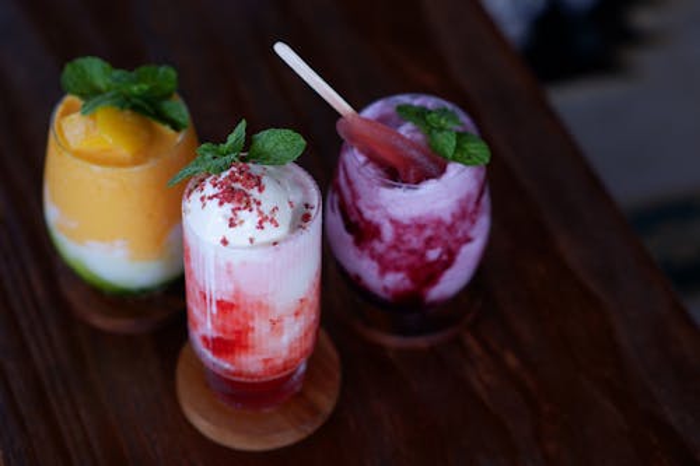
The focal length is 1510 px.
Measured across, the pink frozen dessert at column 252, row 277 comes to 0.071 m.
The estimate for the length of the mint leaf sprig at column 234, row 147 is 0.073 m.
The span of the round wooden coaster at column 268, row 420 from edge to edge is 0.089 m.
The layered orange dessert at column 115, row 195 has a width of 0.078 m.
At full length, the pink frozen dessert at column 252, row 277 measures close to 0.135 m.
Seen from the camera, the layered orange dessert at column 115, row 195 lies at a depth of 0.835 m.
